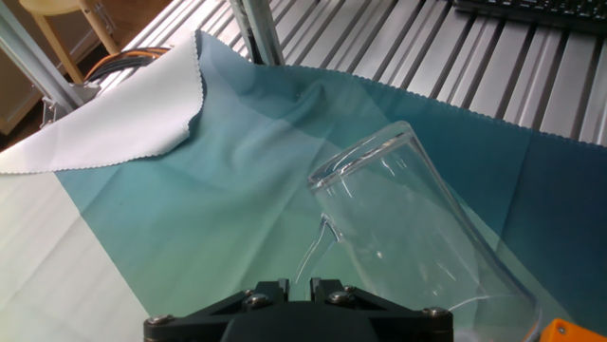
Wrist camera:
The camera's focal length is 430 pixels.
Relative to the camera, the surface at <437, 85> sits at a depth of 54.6 centimetres.
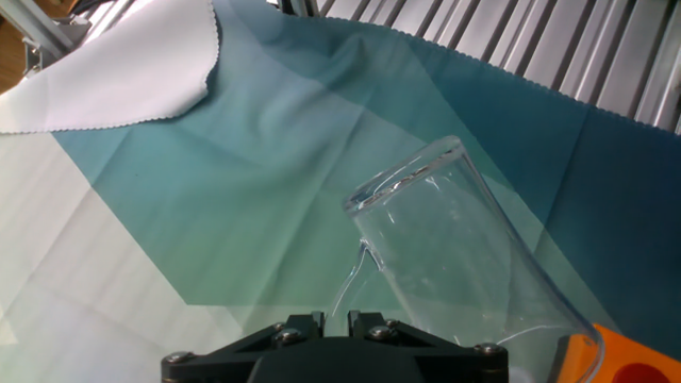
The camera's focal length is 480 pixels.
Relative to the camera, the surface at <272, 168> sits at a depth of 51.3 centimetres.
